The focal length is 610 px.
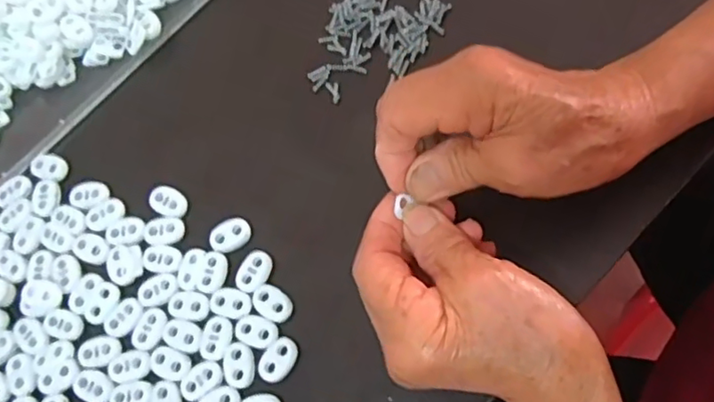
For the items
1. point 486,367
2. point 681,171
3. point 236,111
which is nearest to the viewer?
point 486,367

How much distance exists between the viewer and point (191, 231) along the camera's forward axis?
1.127ft

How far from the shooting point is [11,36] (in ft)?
1.288

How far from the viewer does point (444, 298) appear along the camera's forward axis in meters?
0.233

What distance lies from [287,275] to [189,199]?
0.073m

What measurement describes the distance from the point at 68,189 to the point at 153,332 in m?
0.106

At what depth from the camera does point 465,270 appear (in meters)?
0.234

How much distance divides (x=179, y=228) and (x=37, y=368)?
0.334ft

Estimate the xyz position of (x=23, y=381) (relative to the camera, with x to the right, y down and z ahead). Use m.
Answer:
(-0.174, 0.095, 0.334)

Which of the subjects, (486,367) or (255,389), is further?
(255,389)

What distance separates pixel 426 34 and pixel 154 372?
236 mm

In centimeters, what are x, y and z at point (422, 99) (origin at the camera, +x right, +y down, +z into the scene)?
(2.7, -4.1, 24.3)

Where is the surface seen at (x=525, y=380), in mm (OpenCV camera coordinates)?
(65, 69, 225)

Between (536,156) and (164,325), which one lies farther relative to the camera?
(164,325)

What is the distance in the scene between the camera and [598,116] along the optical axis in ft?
0.763

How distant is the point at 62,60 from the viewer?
1.296 feet

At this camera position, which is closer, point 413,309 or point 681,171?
point 413,309

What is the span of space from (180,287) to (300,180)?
8.5 cm

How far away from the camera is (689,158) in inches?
11.45

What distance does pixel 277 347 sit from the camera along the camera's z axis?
1.010 ft

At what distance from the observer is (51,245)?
0.359 m

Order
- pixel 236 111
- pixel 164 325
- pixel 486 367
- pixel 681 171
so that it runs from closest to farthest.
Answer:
pixel 486 367
pixel 681 171
pixel 164 325
pixel 236 111

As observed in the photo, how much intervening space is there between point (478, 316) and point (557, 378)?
0.039 metres
